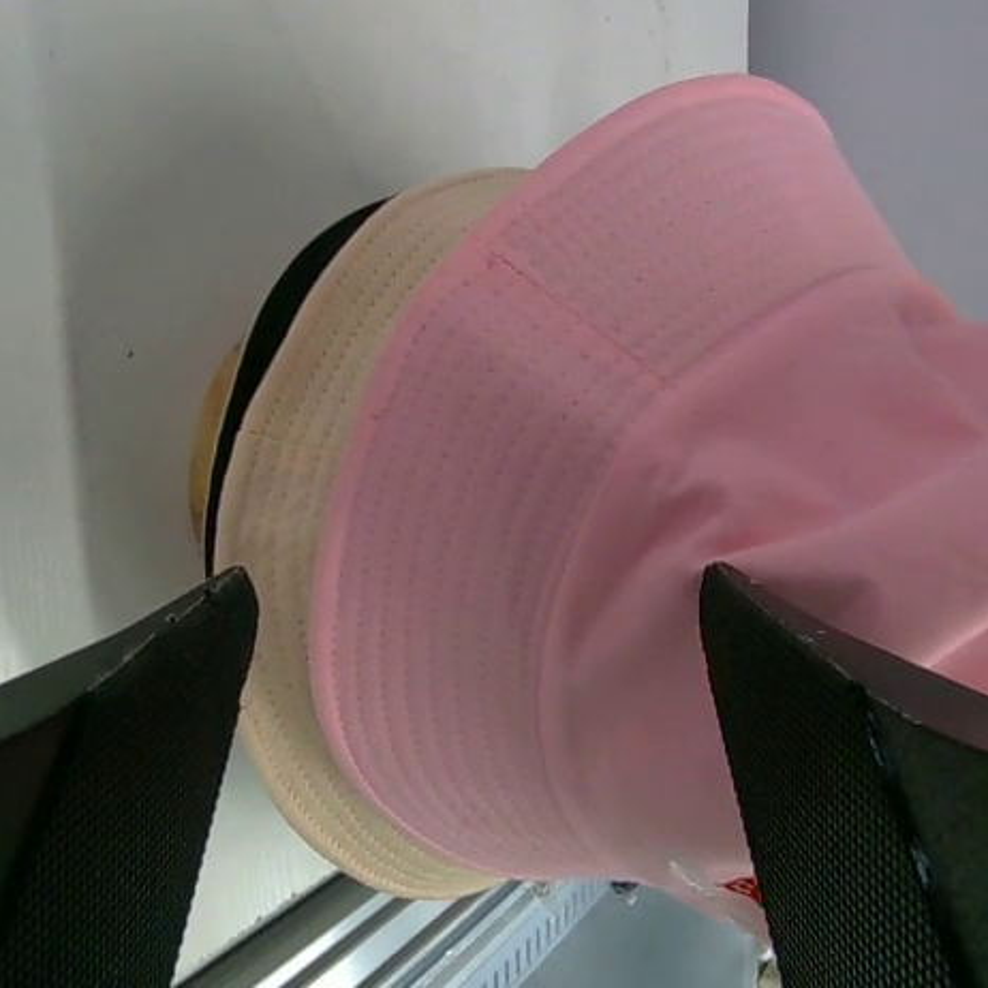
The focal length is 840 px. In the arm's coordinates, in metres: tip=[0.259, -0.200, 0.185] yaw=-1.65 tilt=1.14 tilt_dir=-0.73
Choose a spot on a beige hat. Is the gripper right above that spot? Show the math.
Beige hat: pixel (270, 505)
Spot straight below the gripper: (27, 519)
Gap right in the picture ≈ 0.020 m
Gap up in the picture ≈ 0.008 m
Picture right, in the arm's axes = (cos(yaw), sin(yaw)) = (cos(-1.65), sin(-1.65)) = (-0.079, -0.997)
Picture up, in the arm's axes = (-sin(yaw), cos(yaw)) = (0.997, -0.079)
Move = gap right × picture right + gap up × picture up = 0.020 × (-0.079, -0.997) + 0.008 × (0.997, -0.079) = (0.006, -0.021) m
New position = tip + move = (0.259, -0.200) + (0.006, -0.021) = (0.265, -0.221) m
Length of the move = √(0.006² + (-0.021)²) = 0.022 m
Lined up (within 0.02 m)? 0.022 ≥ 0.02, so no
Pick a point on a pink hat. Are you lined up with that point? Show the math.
Pink hat: pixel (683, 362)
Spot straight below the gripper: (27, 519)
Gap right in the picture ≈ 0.047 m
Gap up in the picture ≈ 0.041 m
Picture right, in the arm's axes = (cos(yaw), sin(yaw)) = (cos(-1.65), sin(-1.65)) = (-0.079, -0.997)
Picture up, in the arm's axes = (-sin(yaw), cos(yaw)) = (0.997, -0.079)
Move = gap right × picture right + gap up × picture up = 0.047 × (-0.079, -0.997) + 0.041 × (0.997, -0.079) = (0.037, -0.050) m
New position = tip + move = (0.259, -0.200) + (0.037, -0.050) = (0.296, -0.250) m
Length of the move = √(0.037² + (-0.050)²) = 0.062 m
Lined up (within 0.02 m)? 0.062 ≥ 0.02, so no
